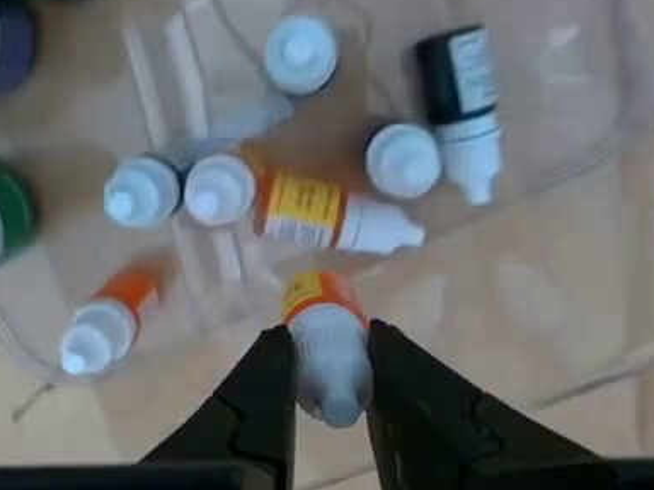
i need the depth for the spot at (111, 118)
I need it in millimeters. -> 169
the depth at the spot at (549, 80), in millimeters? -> 168
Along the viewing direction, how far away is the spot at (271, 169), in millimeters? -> 174
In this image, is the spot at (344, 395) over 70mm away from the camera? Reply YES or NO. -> YES
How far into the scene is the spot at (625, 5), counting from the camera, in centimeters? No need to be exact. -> 16
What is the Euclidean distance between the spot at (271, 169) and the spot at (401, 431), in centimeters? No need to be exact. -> 11
